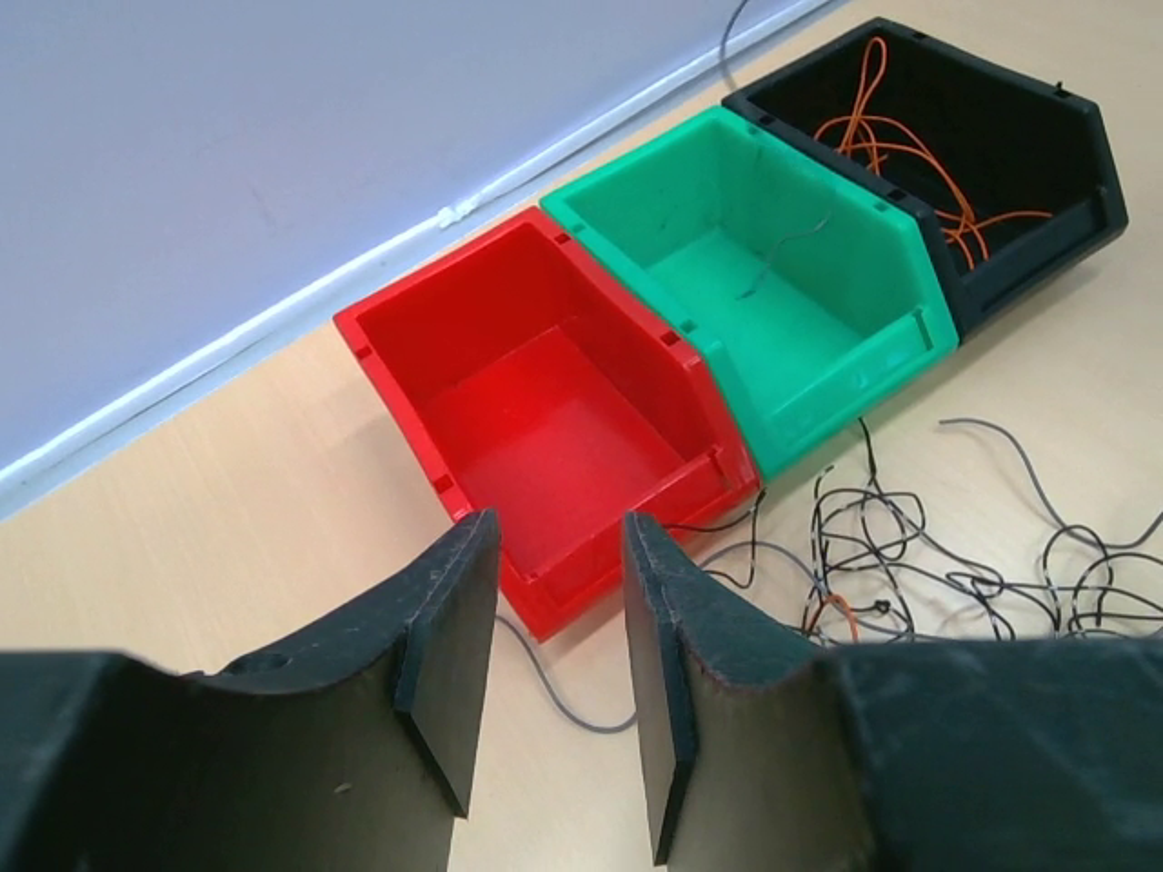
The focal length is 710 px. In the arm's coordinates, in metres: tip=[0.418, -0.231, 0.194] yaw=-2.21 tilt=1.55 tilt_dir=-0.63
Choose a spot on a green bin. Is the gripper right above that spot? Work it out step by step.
Green bin: at (796, 280)
Going straight down, the gripper lands at: (651, 745)
Error right in the image ≈ 0.099 m
Error up in the image ≈ 0.239 m
Image right, in the arm's axes = (cos(yaw), sin(yaw)) = (cos(-2.21), sin(-2.21)) = (-0.597, -0.803)
Image up, in the arm's axes = (-sin(yaw), cos(yaw)) = (0.803, -0.597)
Move = error right × image right + error up × image up = 0.099 × (-0.597, -0.803) + 0.239 × (0.803, -0.597) = (0.133, -0.222) m
Target = tip + move = (0.418, -0.231) + (0.133, -0.222) = (0.551, -0.453) m
Distance to move = √(0.133² + (-0.222)²) = 0.259 m
Lined up (within 0.02 m)? 0.259 ≥ 0.02, so no
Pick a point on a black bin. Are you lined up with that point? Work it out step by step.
Black bin: at (1020, 140)
Going straight down, the gripper lands at: (651, 745)
Error right in the image ≈ 0.218 m
Error up in the image ≈ 0.273 m
Image right, in the arm's axes = (cos(yaw), sin(yaw)) = (cos(-2.21), sin(-2.21)) = (-0.597, -0.803)
Image up, in the arm's axes = (-sin(yaw), cos(yaw)) = (0.803, -0.597)
Move = error right × image right + error up × image up = 0.218 × (-0.597, -0.803) + 0.273 × (0.803, -0.597) = (0.089, -0.338) m
Target = tip + move = (0.418, -0.231) + (0.089, -0.338) = (0.507, -0.569) m
Distance to move = √(0.089² + (-0.338)²) = 0.350 m
Lined up (within 0.02 m)? 0.350 ≥ 0.02, so no
